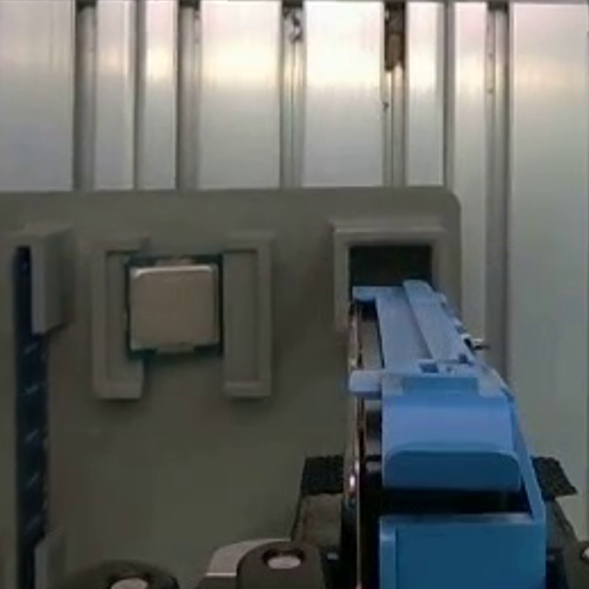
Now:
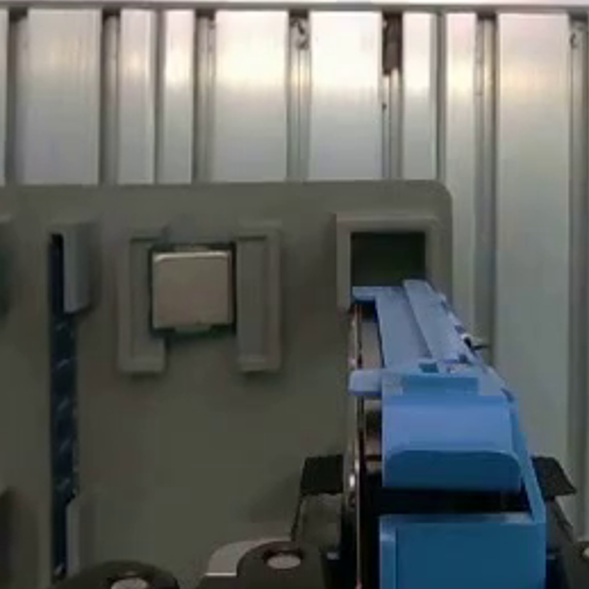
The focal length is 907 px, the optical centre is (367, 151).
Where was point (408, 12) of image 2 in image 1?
[412, 1]
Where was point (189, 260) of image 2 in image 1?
[171, 274]
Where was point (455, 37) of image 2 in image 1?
[465, 29]
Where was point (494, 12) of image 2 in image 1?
[507, 1]
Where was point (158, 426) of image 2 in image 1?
[137, 457]
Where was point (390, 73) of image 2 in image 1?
[392, 69]
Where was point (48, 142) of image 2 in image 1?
[18, 144]
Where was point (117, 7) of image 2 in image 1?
out of view
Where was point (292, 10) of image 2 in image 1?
out of view
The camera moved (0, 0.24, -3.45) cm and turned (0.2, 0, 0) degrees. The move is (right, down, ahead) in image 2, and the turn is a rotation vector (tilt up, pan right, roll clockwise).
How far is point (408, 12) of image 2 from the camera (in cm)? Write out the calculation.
Match in image 1: (412, 1)
Lens distortion: small
Corrected for the turn = (412, 1) rotated by (-0.2, 0, 0) degrees = (412, 4)
Parallax in y = 4 - 12 = -8 px, too small to triangulate
Depth: about 38.6 cm
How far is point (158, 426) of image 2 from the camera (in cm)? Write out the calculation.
Match in image 1: (137, 457)
Lens distortion: small
Corrected for the turn = (137, 457) rotated by (-0.2, 0, 0) degrees = (137, 461)
Parallax in y = 461 - 426 = 35 px
Pixels from centre = 461 - 151 = 310 px
Depth = (focal length * move down - pixels from centre * move ahead) / parallax = (907 * 0.24 - 310 * (-3.45)) / 35 = (217.68 - (-1069.5)) / 35 = 1287.18 / 35 = 36.8 cm
